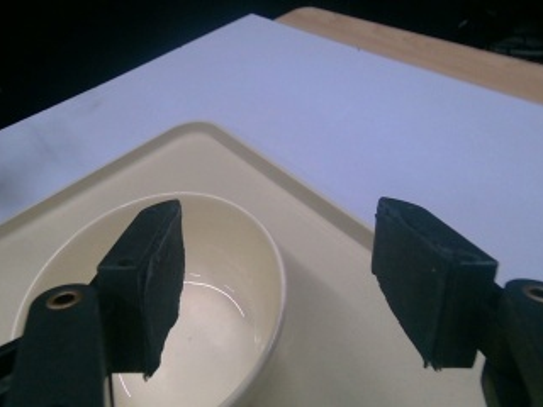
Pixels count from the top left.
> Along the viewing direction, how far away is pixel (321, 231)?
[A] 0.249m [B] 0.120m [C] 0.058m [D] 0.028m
A
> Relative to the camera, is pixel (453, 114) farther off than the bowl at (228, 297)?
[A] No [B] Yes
B
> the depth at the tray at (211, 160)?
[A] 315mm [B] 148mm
A
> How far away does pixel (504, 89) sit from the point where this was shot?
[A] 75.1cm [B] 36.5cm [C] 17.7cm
B
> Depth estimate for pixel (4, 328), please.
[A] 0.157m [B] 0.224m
B
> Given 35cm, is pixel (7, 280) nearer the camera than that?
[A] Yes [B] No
A
